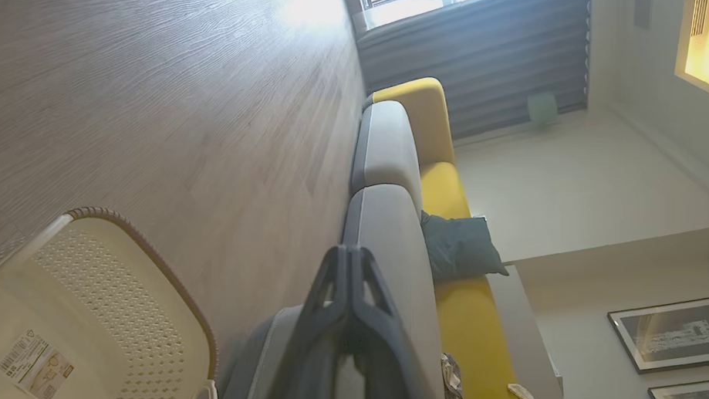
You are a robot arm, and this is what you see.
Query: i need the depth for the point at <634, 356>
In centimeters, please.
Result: 195.3 cm
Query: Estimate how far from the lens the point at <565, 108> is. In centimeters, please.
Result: 362.2 cm
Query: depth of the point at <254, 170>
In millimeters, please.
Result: 1077 mm
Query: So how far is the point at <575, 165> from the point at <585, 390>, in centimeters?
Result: 177.1 cm
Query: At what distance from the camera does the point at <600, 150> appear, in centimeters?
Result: 306.3 cm
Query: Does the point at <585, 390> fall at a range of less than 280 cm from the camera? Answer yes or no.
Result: Yes
